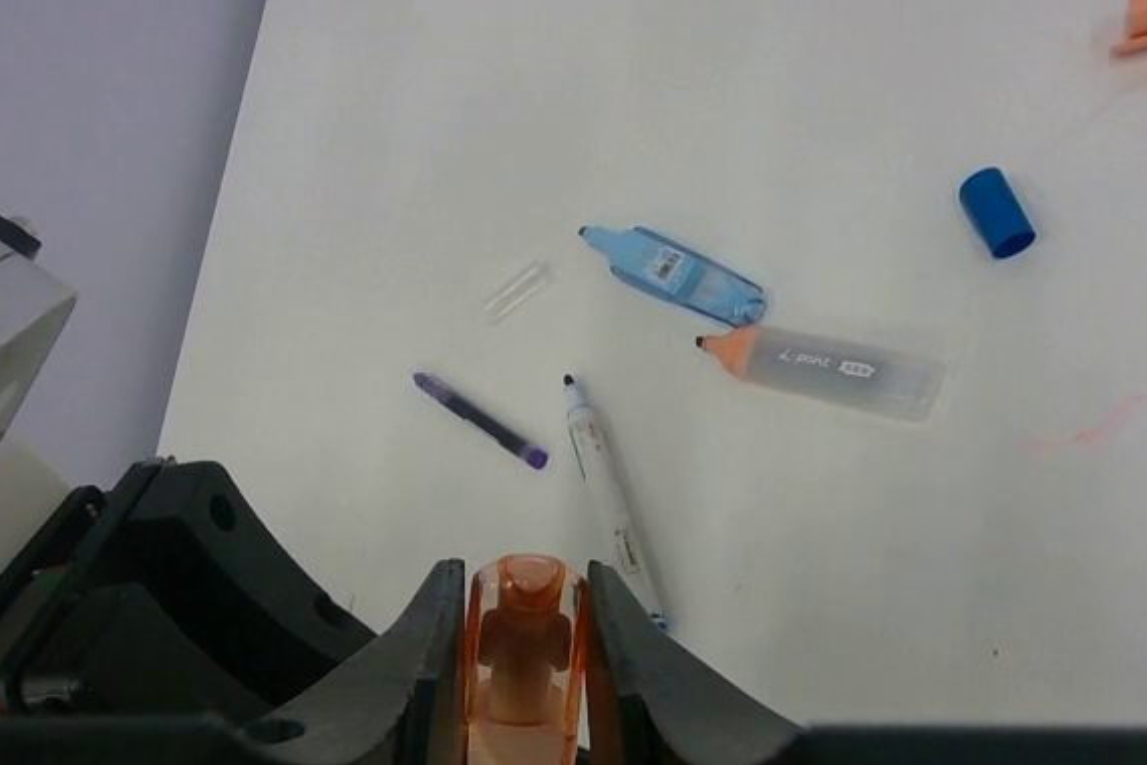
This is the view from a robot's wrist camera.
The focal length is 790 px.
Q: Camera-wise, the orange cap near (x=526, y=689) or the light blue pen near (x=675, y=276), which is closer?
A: orange cap
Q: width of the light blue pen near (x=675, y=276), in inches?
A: 1.0
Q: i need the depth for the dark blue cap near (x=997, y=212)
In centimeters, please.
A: 28.1
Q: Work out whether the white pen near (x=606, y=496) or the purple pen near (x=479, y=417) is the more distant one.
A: purple pen
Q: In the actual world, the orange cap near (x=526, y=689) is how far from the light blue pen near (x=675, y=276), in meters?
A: 0.258
